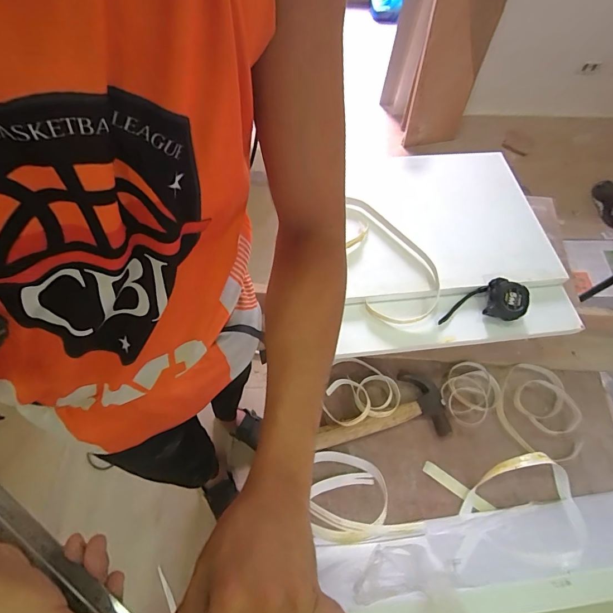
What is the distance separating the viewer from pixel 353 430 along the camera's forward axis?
627 millimetres

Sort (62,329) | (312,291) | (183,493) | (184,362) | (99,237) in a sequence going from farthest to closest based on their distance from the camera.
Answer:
(183,493)
(184,362)
(312,291)
(62,329)
(99,237)

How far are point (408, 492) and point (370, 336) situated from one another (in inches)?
11.05

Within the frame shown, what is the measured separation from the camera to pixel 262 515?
0.272 m

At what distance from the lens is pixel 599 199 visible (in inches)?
74.74

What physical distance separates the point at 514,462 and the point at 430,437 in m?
0.139

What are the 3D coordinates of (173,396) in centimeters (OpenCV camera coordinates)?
(-17.8, 12.2, 48.4)

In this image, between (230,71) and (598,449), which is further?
(598,449)

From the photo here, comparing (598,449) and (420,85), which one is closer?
(598,449)

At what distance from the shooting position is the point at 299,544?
0.270 metres

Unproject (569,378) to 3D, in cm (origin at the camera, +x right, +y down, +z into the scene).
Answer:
(51.8, 14.3, 70.6)

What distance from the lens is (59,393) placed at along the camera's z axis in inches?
14.21

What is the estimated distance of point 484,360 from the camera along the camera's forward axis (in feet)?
2.325

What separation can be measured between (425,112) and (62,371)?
2.064 meters

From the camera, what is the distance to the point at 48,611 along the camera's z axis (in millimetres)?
202

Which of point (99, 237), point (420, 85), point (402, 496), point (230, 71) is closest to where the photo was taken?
point (230, 71)

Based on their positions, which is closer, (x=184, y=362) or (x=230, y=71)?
(x=230, y=71)

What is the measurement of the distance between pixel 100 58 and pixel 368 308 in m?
0.528

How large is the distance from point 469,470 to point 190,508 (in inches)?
39.36

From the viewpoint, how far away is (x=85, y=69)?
0.169m

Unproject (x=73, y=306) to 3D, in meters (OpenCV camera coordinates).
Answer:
(-0.180, 0.001, 0.281)

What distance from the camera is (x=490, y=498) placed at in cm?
62.9

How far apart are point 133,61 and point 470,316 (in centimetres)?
61.9
